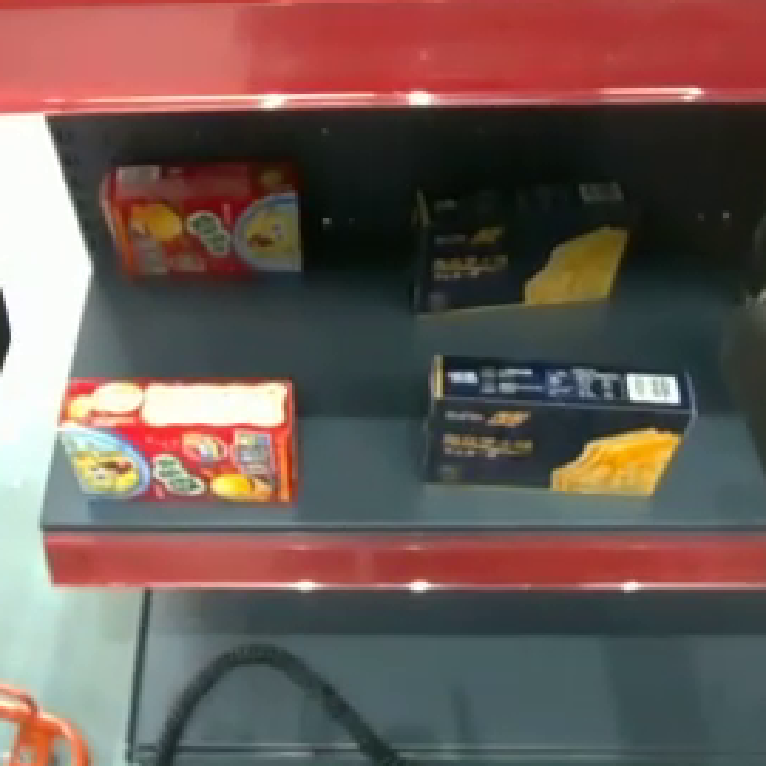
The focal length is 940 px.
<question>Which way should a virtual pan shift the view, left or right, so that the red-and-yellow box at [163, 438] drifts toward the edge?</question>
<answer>Right.</answer>
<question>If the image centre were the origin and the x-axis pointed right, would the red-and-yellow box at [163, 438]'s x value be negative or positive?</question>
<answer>Negative.</answer>
